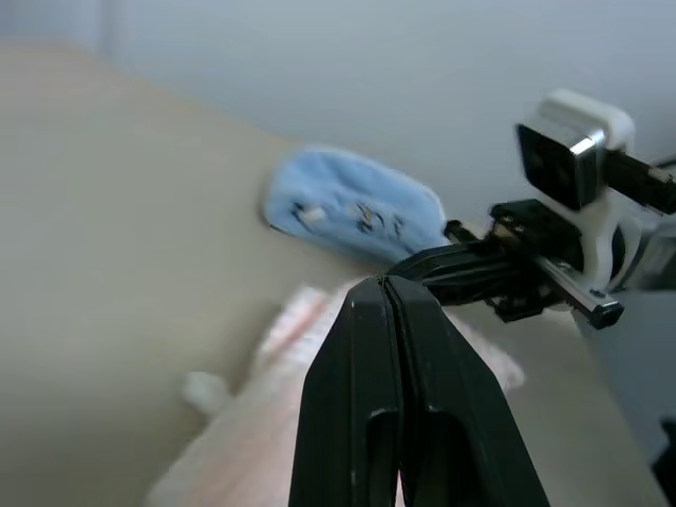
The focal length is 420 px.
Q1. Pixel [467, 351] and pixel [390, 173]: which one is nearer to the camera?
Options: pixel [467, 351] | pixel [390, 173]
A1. pixel [467, 351]

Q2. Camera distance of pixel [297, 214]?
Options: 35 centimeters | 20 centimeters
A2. 35 centimeters

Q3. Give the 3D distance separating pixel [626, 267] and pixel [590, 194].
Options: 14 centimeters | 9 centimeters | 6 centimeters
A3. 6 centimeters

